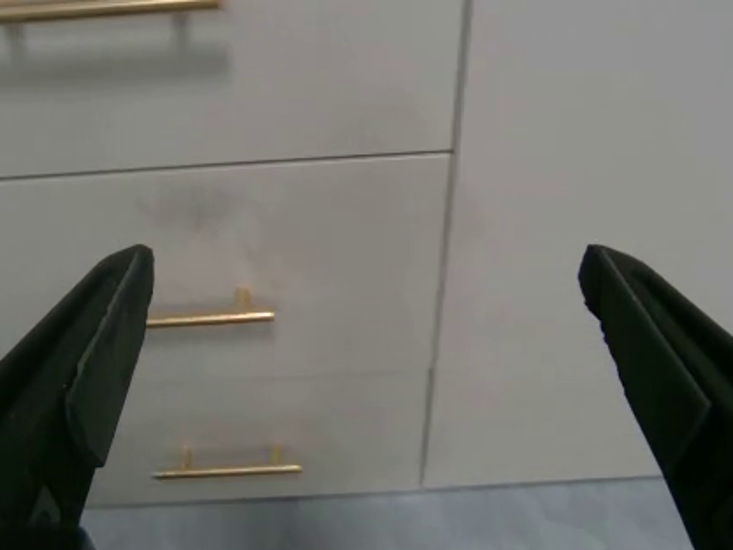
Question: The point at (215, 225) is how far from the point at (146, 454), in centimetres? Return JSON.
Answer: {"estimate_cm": 32.1}

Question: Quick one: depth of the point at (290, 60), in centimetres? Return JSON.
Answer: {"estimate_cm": 30.9}

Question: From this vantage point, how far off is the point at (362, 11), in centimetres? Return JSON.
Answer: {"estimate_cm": 29.5}

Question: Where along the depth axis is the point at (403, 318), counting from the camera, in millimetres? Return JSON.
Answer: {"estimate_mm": 463}

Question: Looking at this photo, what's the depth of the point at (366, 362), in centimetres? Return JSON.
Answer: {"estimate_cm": 49.7}

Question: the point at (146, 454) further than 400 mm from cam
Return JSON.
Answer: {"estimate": true}

